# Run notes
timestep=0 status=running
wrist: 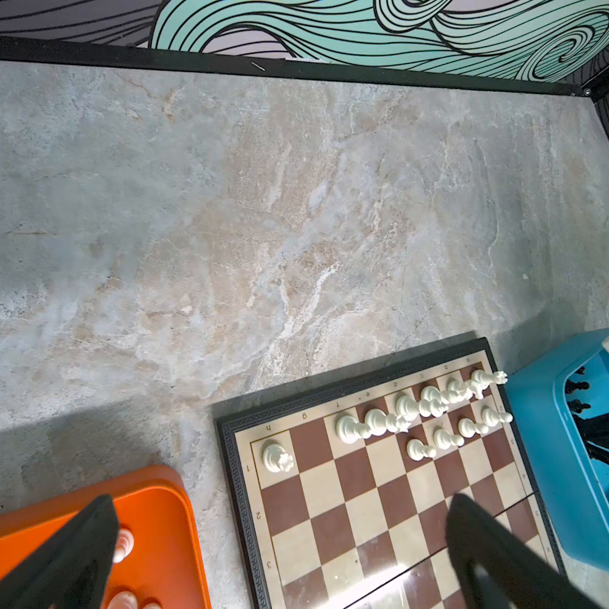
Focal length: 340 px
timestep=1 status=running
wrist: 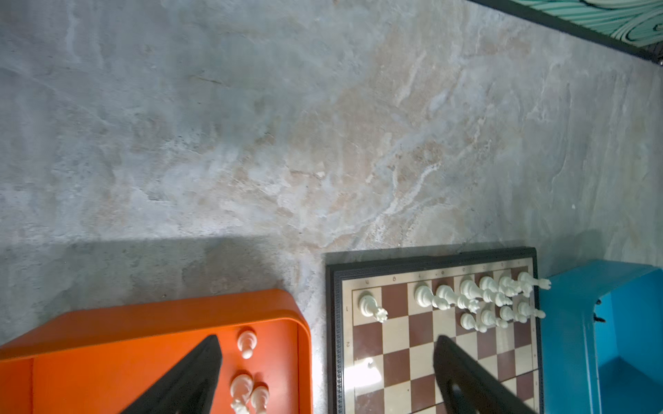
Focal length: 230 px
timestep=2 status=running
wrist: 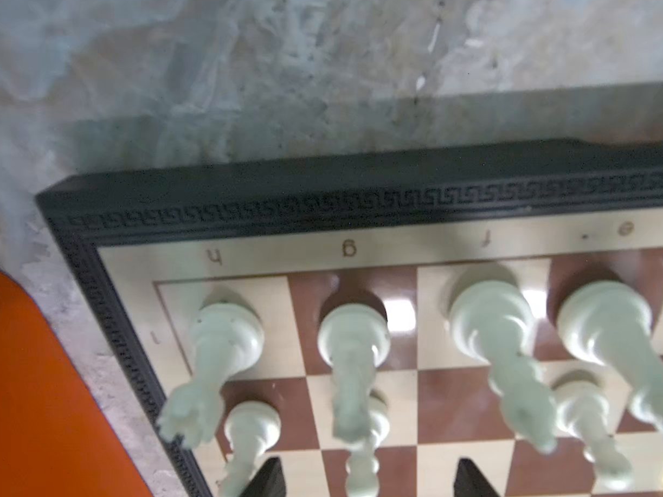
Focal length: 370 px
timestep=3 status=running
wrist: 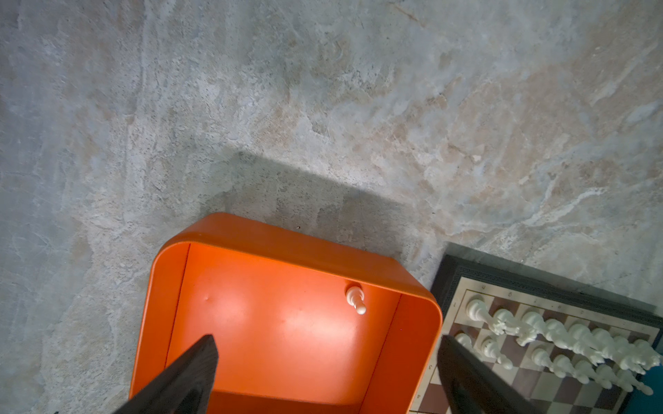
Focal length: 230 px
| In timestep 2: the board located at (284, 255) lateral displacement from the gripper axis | left by 18 millimetres |
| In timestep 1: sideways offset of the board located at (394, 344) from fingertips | right by 70 millimetres |
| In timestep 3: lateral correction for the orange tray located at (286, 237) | left by 28 millimetres |
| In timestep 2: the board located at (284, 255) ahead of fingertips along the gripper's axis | 15 millimetres |
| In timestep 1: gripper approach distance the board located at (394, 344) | 91 millimetres |
